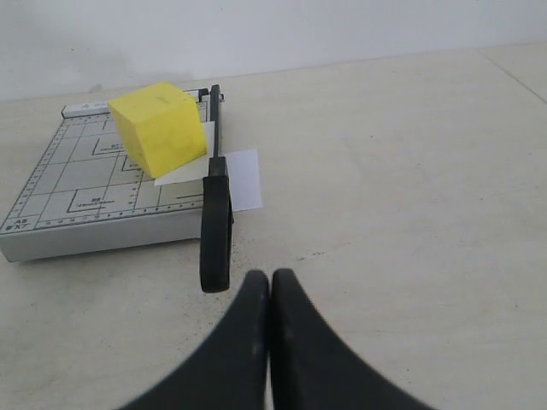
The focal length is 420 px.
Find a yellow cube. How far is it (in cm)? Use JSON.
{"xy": [156, 119], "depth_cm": 37.0}
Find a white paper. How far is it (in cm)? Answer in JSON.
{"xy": [245, 192], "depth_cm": 42.9}
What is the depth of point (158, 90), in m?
0.406
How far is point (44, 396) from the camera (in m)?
0.276
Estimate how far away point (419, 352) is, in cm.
27.8
